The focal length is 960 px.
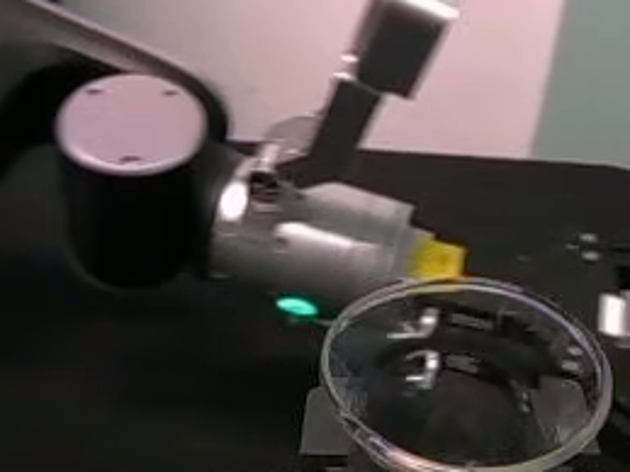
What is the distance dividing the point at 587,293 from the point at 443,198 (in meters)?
0.375

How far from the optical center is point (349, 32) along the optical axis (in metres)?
1.097

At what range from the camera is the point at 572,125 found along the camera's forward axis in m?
1.071

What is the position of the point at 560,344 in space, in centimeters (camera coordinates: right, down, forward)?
(4.3, 1.9, 16.8)

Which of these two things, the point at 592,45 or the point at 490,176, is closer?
the point at 490,176

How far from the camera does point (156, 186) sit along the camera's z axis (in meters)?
0.384

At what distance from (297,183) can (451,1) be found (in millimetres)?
116

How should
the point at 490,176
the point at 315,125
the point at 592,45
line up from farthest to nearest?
the point at 592,45, the point at 490,176, the point at 315,125

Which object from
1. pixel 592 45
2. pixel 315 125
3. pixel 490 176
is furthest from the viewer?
pixel 592 45

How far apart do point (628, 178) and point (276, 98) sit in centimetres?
44.6

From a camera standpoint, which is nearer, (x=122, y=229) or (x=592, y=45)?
(x=122, y=229)

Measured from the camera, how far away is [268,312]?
1.960ft

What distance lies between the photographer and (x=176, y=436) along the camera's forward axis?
497mm

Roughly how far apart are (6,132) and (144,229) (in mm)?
79

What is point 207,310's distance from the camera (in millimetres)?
593

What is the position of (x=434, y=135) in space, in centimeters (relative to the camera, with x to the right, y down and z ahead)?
(14.8, -12.6, 117.8)

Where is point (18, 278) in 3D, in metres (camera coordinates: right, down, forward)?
(-0.176, 0.024, 0.597)

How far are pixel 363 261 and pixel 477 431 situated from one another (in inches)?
8.79

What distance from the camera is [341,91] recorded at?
325mm

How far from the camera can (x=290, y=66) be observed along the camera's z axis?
111.4 cm

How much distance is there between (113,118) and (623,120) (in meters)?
0.690

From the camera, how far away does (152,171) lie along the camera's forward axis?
0.379 metres
